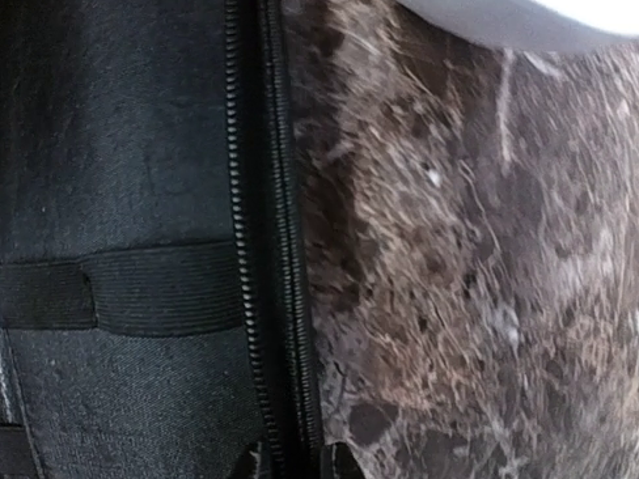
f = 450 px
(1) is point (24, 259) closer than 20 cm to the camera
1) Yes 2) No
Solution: 1
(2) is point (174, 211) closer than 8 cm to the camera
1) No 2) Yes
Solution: 1
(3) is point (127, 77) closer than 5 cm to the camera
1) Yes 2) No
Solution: 2
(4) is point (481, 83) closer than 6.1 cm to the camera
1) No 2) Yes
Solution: 1
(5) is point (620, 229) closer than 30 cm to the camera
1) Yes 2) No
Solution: 1
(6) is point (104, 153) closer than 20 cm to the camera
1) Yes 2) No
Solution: 1
